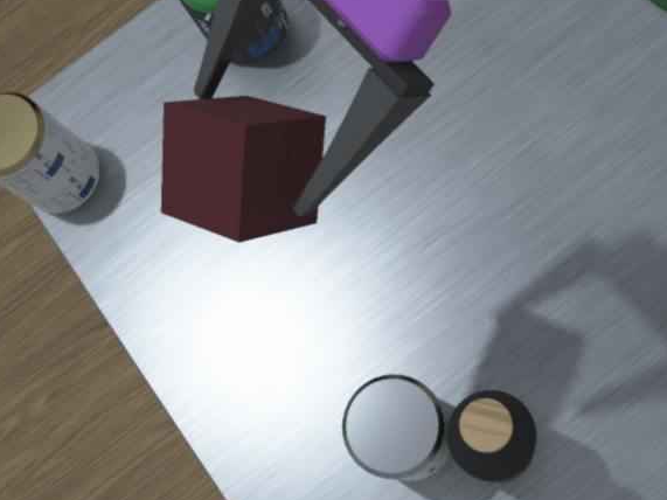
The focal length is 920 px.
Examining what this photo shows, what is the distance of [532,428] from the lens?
1.952ft

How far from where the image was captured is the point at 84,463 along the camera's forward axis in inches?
65.77

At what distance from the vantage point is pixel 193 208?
0.451 metres

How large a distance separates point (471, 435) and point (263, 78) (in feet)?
1.502

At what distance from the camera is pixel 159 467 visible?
1.641 m

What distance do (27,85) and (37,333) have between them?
1.668 feet

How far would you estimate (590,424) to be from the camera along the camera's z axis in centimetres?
72.6

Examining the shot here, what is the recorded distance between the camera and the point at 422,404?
0.648m

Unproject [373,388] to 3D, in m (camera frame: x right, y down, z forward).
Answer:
(0.028, 0.099, 0.659)

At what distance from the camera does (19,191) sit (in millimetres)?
804

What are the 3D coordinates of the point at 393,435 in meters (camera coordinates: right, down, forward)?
(0.042, 0.131, 0.647)

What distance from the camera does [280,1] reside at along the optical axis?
85.2 cm

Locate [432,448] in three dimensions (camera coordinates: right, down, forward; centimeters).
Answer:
(6.9, 13.9, 63.9)

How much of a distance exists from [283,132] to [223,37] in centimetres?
5.5

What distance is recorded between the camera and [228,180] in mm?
431
